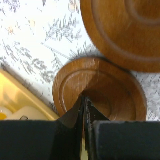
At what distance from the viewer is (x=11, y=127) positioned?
0.034m

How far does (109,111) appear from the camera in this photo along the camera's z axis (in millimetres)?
139

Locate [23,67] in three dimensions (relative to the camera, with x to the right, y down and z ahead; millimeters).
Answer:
(-81, -18, 191)

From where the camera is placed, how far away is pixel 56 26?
0.139m

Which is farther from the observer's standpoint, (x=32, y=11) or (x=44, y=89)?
(x=44, y=89)

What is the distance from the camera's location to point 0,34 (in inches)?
7.36

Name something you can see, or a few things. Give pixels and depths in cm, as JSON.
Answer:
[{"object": "brown coaster", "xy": [110, 90], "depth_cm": 12.8}, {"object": "yellow tray", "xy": [4, 88], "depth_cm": 23.4}]

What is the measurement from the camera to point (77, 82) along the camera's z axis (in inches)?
5.64

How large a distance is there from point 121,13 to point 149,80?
0.062m

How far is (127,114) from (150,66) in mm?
54

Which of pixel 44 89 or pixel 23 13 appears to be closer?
pixel 23 13

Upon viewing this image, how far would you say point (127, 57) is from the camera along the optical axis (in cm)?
10.6

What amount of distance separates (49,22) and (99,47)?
2.61 inches

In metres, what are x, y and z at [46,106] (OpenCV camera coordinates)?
(-0.047, 0.038, 0.188)

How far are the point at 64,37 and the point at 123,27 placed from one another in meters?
0.063

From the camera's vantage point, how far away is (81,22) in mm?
125

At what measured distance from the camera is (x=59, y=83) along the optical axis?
15.5 centimetres

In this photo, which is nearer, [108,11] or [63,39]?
[108,11]
